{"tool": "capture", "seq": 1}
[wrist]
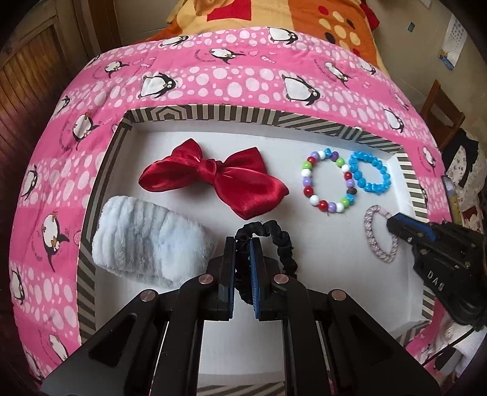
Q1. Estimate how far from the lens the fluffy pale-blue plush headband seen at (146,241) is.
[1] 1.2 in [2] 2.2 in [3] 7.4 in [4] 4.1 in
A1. 4

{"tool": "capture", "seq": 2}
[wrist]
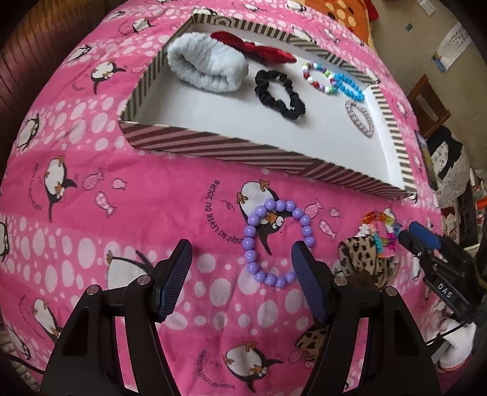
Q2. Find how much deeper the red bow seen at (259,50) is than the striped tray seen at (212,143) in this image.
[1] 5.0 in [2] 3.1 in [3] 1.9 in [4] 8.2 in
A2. 3

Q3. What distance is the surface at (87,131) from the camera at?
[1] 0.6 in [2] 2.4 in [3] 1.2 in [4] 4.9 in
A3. 4

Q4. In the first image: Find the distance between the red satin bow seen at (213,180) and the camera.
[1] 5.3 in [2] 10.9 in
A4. 1

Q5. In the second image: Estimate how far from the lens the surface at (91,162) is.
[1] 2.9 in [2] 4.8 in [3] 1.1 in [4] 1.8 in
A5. 2

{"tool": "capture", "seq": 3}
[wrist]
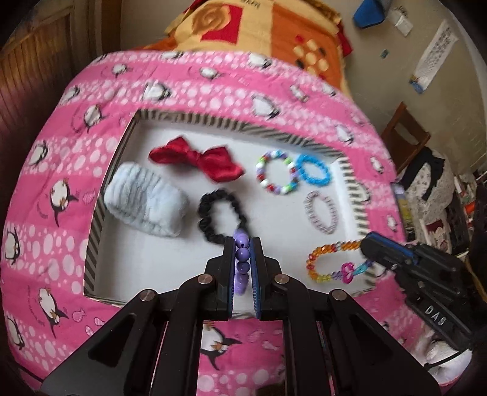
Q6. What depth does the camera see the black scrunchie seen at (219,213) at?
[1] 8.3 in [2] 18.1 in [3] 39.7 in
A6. 1

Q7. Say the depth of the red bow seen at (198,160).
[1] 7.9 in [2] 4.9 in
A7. 1

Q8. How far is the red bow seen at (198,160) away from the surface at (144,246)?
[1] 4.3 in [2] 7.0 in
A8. 1

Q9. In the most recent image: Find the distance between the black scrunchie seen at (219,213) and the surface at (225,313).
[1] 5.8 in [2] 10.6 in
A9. 1

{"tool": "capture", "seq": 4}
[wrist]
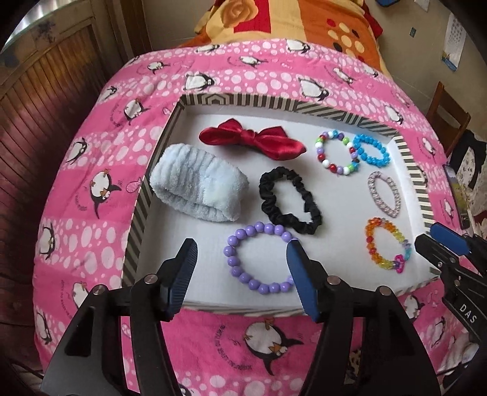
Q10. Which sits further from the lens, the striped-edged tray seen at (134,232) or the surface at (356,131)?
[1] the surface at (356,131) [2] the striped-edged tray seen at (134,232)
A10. 1

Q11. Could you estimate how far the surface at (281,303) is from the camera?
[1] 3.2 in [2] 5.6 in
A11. 2

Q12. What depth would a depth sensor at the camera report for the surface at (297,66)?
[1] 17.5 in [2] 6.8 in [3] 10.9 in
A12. 3

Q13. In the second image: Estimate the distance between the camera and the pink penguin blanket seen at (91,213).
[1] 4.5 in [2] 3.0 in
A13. 1

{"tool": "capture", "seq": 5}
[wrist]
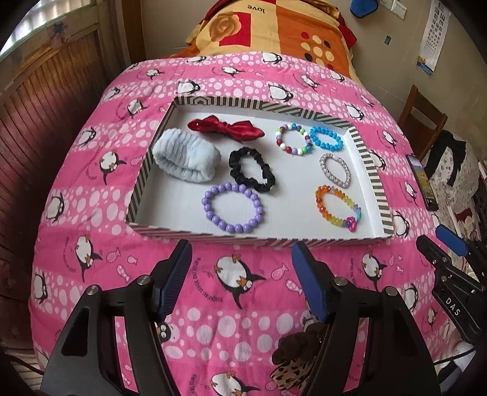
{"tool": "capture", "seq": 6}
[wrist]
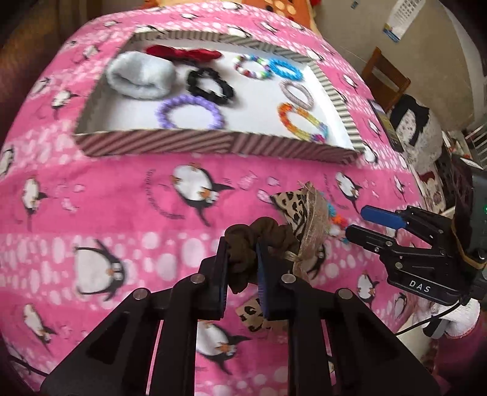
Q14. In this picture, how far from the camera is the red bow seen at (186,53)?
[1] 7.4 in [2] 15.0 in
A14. 1

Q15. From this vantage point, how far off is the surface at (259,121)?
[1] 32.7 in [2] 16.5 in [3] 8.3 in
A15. 3

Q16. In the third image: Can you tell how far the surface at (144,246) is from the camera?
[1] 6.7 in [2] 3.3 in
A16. 1

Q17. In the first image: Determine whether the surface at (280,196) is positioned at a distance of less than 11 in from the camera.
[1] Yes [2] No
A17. 1

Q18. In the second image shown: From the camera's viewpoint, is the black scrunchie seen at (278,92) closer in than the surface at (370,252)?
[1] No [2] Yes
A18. 1

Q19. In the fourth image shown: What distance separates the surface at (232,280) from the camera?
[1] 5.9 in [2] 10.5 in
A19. 1

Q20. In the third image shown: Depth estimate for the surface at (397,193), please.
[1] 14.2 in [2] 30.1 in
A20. 1

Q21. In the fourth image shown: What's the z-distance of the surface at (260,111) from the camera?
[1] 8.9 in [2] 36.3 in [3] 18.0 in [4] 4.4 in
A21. 1

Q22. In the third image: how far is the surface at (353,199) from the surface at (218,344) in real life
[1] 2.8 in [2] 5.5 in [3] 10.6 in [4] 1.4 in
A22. 3

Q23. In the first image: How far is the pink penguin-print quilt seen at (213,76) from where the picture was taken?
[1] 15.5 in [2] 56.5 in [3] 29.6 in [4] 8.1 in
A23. 4

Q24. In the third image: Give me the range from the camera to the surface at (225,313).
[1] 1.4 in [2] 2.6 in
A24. 2

